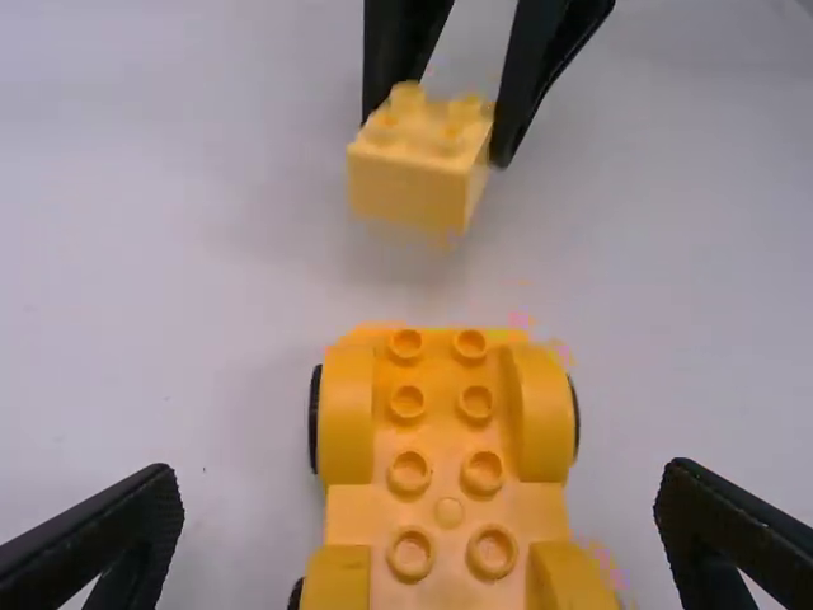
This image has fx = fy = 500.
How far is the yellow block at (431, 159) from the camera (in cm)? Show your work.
True size ≈ 3.6 cm
Edges: (353, 141), (486, 172)
Size in pixels = √((486 - 353)² + (172 - 141)²) = 137 px
Depth = focal length × true size / size in pixels = 500 × 3.6 / 137 = 13.1 cm
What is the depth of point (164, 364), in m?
0.144
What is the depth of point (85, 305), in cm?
15.5
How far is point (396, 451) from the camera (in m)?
0.108
